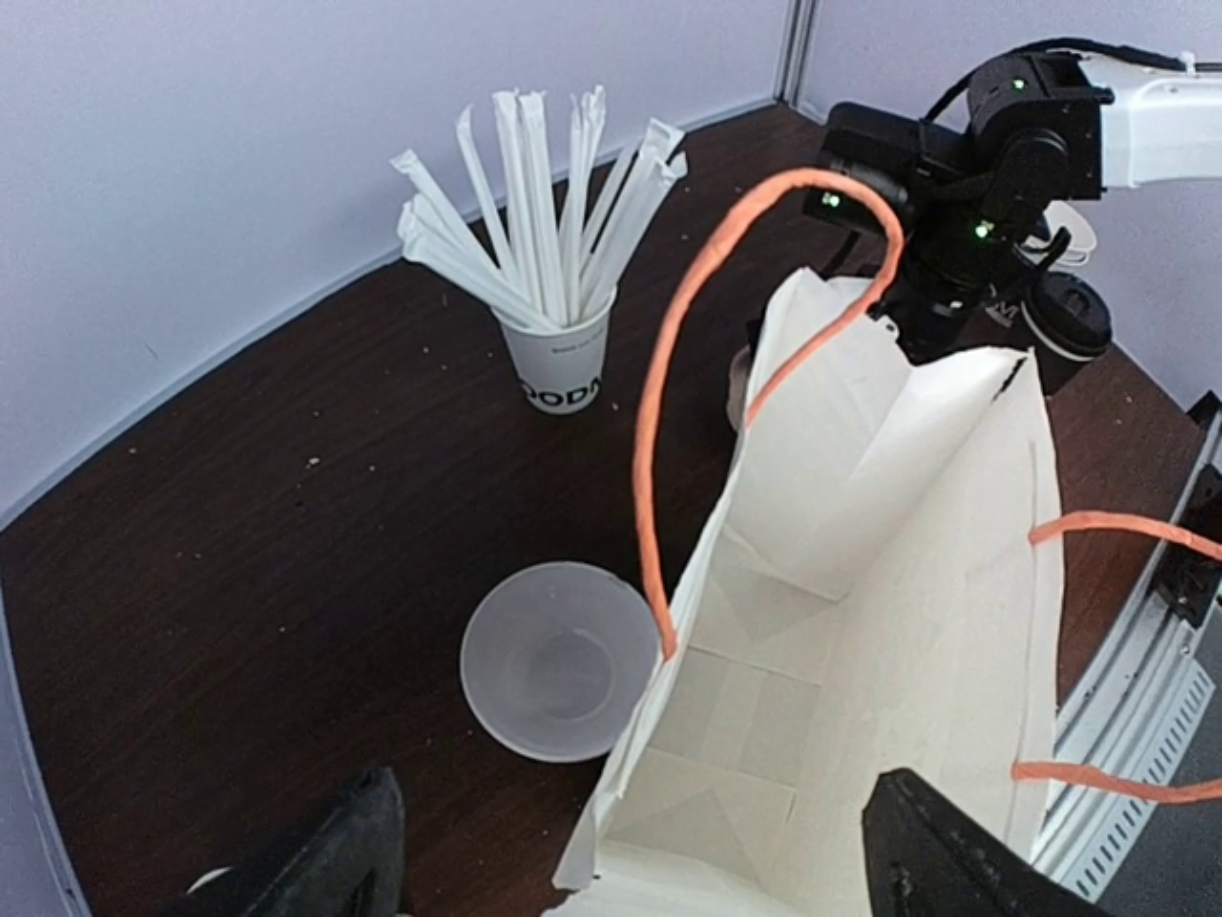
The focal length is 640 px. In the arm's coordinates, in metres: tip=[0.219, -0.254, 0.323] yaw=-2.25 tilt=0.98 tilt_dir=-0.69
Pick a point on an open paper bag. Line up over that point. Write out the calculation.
Open paper bag: pixel (860, 574)
Going straight down, the gripper lands at: (621, 829)
Error right in the picture ≈ 0.146 m
Error up in the picture ≈ 0.146 m
Picture right, in the arm's axes = (cos(yaw), sin(yaw)) = (cos(-2.25), sin(-2.25)) = (-0.628, -0.778)
Picture up, in the arm's axes = (-sin(yaw), cos(yaw)) = (0.778, -0.628)
Move = error right × picture right + error up × picture up = 0.146 × (-0.628, -0.778) + 0.146 × (0.778, -0.628) = (0.022, -0.205) m
Goal = tip + move = (0.219, -0.254) + (0.022, -0.205) = (0.241, -0.459) m
Distance to move = √(0.022² + (-0.205)²) = 0.206 m
Already lined up (within 0.02 m)? 0.206 ≥ 0.02, so no
